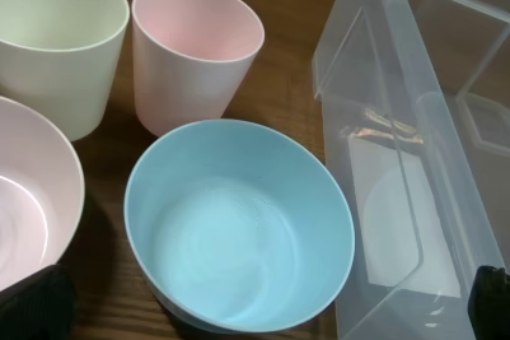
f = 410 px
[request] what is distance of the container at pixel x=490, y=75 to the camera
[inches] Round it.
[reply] 17
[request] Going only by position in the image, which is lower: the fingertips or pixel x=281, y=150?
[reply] the fingertips
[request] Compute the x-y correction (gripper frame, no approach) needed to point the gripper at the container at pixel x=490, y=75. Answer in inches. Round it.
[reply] right 9, down 2
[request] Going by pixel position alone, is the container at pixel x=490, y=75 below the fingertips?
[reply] no
